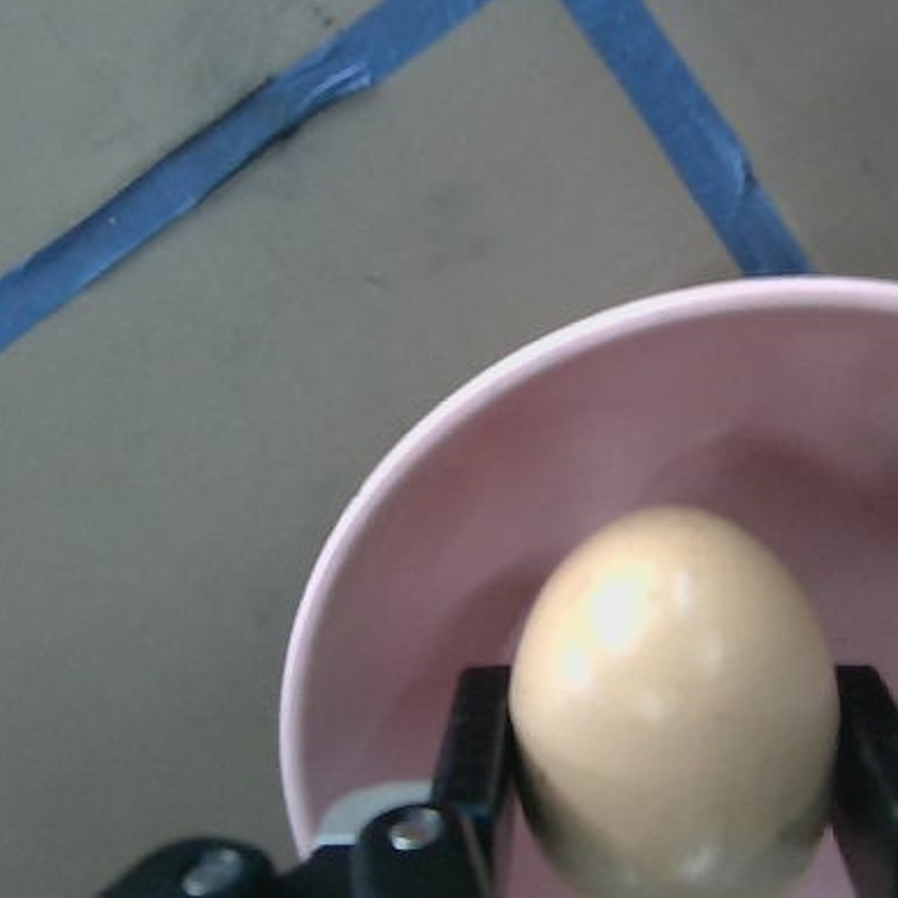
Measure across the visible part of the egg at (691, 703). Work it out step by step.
Physical size ≈ 4.2 cm
Opposite edges: (511, 703), (836, 703)
Size in the image = 836 - 511 = 325 px
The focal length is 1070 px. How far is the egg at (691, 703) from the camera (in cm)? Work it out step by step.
Distance from the camera = focal length * physical size / size in the image = 1070 * 4.2 / 325 = 13.8 cm
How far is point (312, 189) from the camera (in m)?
0.180
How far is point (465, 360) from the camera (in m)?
0.184
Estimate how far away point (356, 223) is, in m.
0.180
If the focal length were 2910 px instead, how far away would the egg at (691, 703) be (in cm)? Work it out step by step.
Distance from the camera = focal length * physical size / size in the image = 2910 * 4.2 / 325 = 37.6 cm
